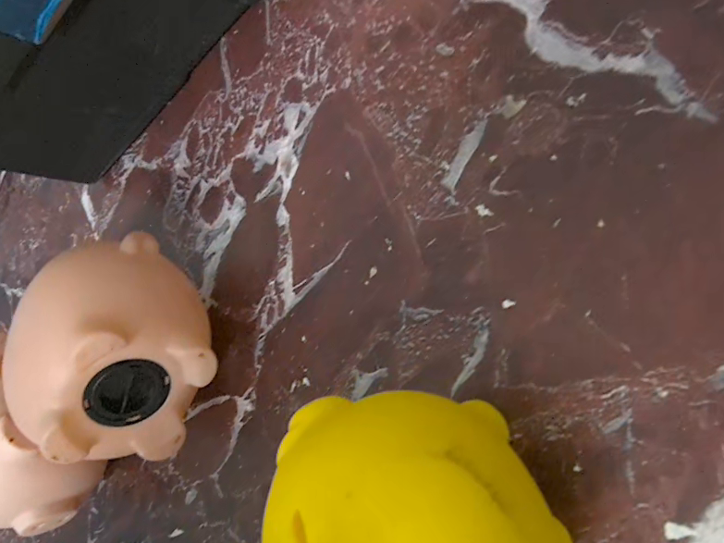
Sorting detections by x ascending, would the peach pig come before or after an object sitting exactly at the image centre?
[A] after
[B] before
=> [B] before
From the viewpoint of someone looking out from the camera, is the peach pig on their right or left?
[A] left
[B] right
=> [A] left
